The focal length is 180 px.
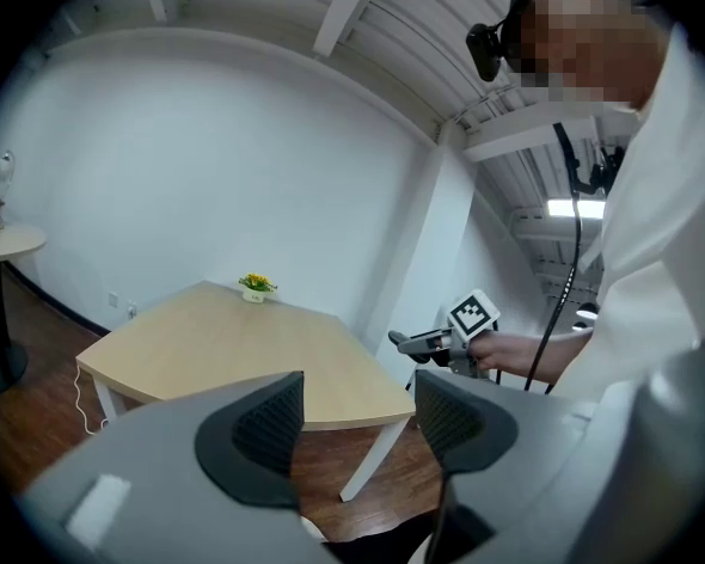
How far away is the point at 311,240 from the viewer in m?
1.274

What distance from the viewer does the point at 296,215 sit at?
120.5 centimetres

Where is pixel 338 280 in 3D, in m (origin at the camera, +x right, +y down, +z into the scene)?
(-0.108, -0.014, 1.403)

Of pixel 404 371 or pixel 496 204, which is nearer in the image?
pixel 404 371

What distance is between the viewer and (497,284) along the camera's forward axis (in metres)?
2.486

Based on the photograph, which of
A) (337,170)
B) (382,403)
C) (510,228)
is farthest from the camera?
(510,228)

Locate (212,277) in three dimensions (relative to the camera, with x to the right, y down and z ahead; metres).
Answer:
(-0.933, -0.034, 1.044)

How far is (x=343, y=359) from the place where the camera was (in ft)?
2.457

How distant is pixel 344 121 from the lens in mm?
1191

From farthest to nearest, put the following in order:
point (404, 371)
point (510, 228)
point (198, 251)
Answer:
point (510, 228), point (404, 371), point (198, 251)

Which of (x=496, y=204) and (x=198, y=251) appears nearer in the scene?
(x=198, y=251)

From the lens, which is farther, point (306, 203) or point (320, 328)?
point (306, 203)

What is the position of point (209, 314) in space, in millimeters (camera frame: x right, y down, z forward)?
(-614, 136, 662)

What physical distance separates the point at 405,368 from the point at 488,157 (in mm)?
2290

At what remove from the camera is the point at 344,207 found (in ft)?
4.352

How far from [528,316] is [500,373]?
5.499 metres

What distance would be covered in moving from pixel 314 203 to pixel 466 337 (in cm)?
126.7

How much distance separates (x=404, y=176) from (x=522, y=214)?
262.0cm

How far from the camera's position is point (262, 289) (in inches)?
41.02

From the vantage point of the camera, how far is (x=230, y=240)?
105.7 cm

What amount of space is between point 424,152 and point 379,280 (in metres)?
1.390

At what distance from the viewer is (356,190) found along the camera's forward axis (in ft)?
4.390

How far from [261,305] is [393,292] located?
97.8 centimetres
